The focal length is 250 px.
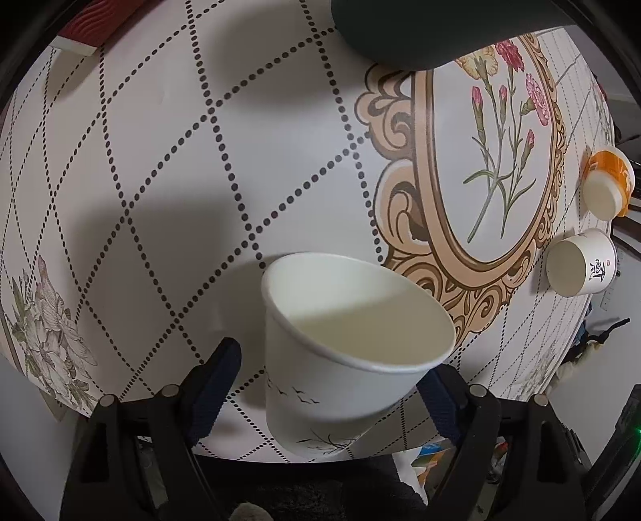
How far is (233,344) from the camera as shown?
0.349 ft

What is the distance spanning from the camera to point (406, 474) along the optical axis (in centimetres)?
46.9

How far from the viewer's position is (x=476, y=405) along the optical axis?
0.202 ft

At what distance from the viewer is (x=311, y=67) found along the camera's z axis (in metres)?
0.09

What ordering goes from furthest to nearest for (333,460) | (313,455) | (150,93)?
(333,460) → (313,455) → (150,93)

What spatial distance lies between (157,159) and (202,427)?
0.11 meters

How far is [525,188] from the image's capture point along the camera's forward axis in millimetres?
133

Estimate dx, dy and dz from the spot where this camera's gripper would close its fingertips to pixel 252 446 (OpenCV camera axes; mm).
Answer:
(-57, 111, 32)

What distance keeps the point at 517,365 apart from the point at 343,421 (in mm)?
279

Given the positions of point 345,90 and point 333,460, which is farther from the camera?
point 333,460

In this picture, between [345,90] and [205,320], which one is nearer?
[345,90]

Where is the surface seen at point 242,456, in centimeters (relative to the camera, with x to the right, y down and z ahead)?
(-7.1, 16.5, 16.7)

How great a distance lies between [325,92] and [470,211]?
0.11 metres

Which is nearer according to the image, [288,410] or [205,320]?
[288,410]

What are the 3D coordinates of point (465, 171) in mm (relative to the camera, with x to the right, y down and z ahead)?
(84, -59, 118)

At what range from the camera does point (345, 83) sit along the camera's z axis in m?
0.09

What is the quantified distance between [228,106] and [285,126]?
2.8 cm

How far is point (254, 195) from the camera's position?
4.05 inches

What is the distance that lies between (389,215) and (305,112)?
6.5 cm

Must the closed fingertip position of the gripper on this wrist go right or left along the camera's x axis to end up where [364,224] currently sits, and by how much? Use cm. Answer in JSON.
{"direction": "right", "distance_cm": 2.1}

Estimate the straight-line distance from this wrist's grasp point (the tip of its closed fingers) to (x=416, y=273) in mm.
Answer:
65

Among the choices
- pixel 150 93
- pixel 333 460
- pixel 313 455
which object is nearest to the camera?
pixel 150 93

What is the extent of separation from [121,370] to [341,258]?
16.4 cm

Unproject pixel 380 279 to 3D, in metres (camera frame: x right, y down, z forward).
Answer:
(0.030, 0.004, 0.123)

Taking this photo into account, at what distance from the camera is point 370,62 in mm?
88

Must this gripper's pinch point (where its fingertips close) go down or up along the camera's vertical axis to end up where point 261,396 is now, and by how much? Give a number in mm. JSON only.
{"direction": "down", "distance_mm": 46}

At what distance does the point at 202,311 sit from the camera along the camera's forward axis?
116 mm
